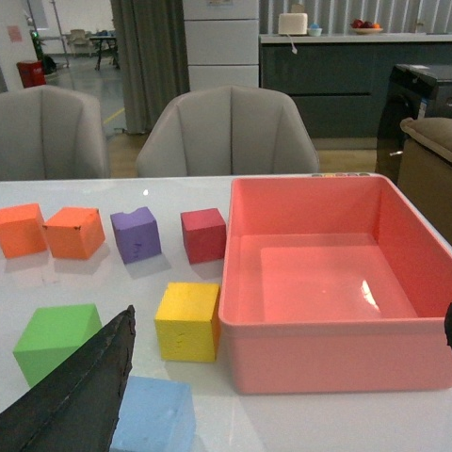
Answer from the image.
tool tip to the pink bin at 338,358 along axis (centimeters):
16
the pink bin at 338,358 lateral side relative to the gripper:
right
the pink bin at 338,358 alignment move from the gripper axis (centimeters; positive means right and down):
[8, 20]
